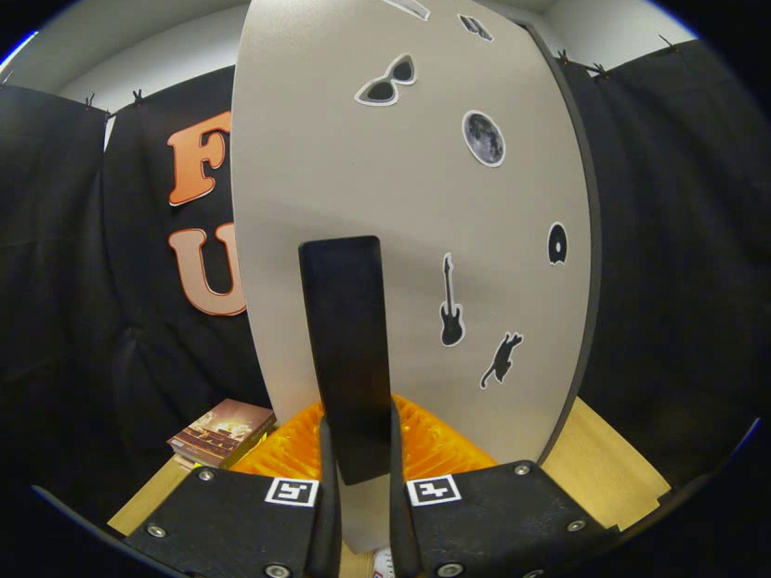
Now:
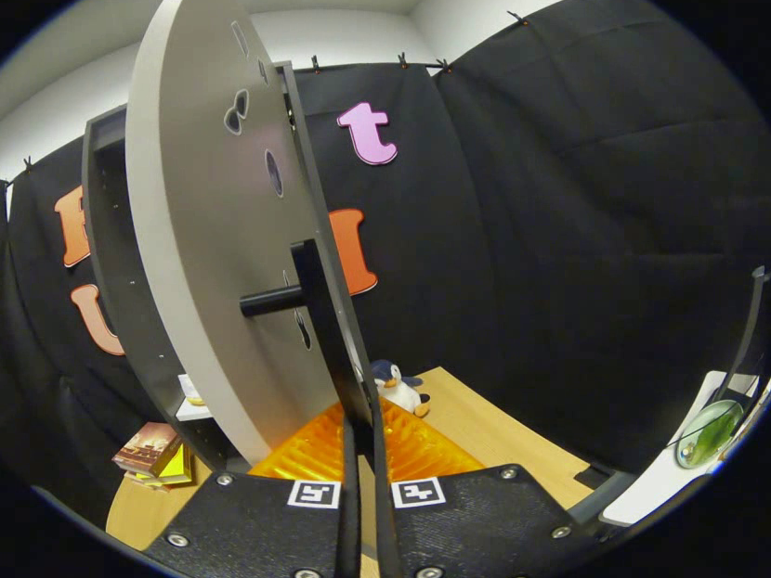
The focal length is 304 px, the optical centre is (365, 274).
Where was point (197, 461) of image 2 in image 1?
hidden
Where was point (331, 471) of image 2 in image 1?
on the gripper
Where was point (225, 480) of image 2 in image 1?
on the gripper
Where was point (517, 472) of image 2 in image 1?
on the gripper
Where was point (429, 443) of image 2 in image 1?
on the gripper
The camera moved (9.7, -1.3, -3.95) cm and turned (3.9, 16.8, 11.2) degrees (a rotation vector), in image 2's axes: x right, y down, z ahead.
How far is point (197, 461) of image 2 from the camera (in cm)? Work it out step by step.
Same point in image 1: hidden, so can't triangulate
Depth by eye ≈ 54.2 cm
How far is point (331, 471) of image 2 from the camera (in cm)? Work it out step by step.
Same point in image 1: it moves with the camera, so can't triangulate
Depth by eye ≈ 7.4 cm
